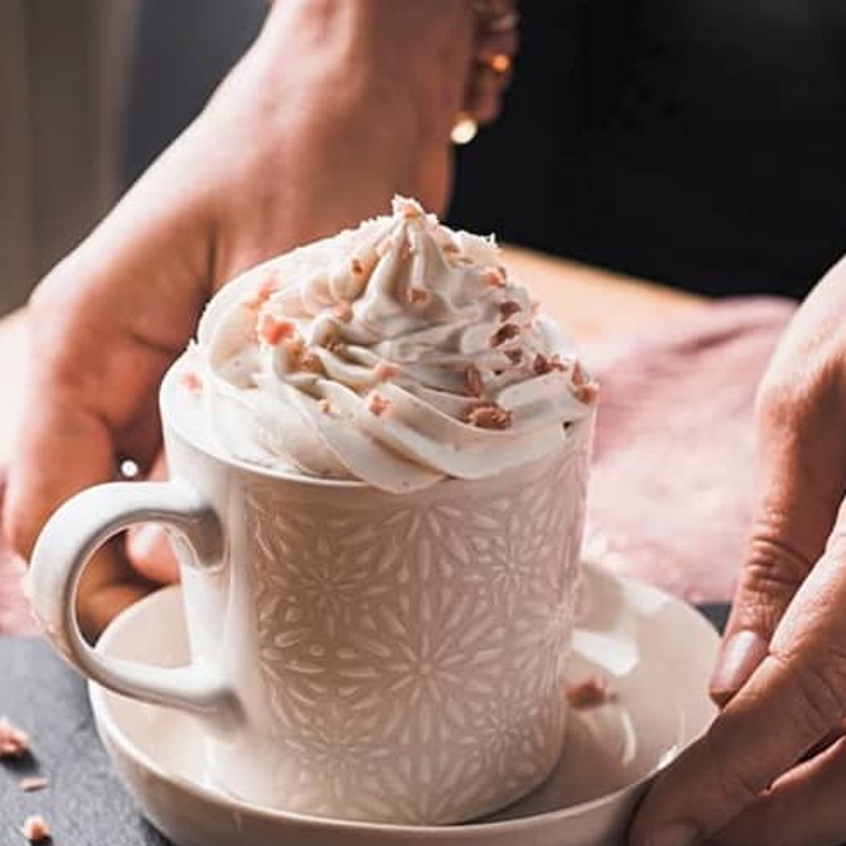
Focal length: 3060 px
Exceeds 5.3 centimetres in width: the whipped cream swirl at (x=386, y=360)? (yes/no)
yes
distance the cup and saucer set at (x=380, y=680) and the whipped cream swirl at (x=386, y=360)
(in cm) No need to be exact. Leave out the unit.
7
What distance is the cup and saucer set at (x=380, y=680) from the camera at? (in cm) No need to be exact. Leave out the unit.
62
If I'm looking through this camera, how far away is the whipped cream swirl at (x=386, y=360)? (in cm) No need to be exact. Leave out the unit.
61
